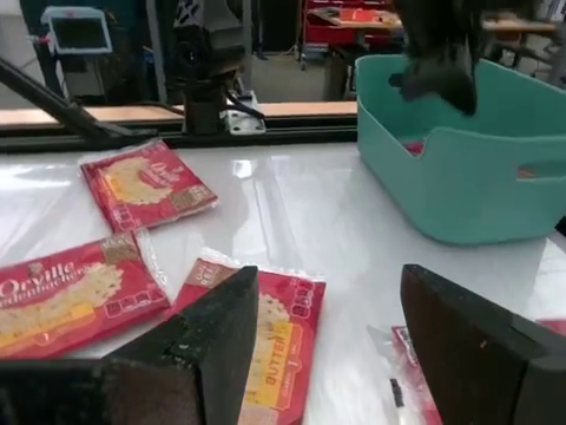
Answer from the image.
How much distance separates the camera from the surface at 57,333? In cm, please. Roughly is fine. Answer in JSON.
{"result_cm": 25}
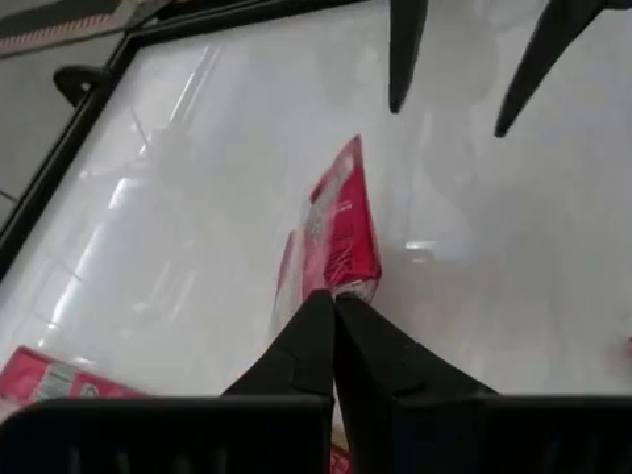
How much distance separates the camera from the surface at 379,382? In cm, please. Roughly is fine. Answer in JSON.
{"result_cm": 6}
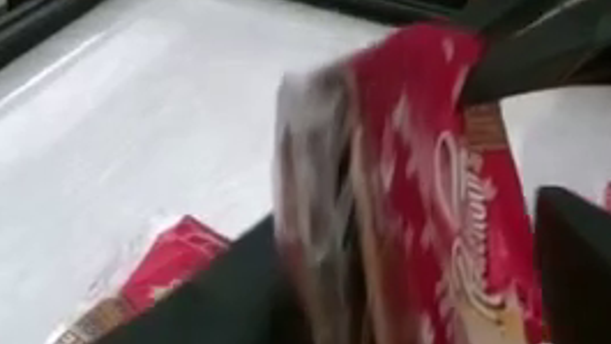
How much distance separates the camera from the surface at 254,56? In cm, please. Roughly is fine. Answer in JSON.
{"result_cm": 50}
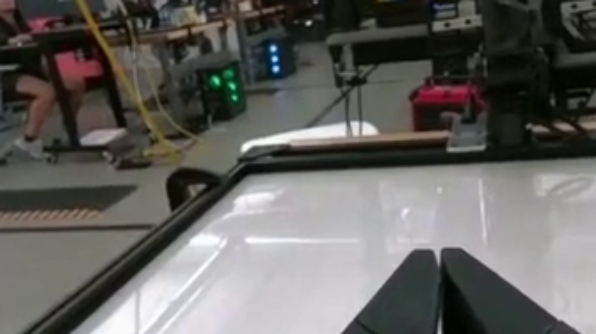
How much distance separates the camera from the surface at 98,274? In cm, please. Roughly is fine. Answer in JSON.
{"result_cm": 56}
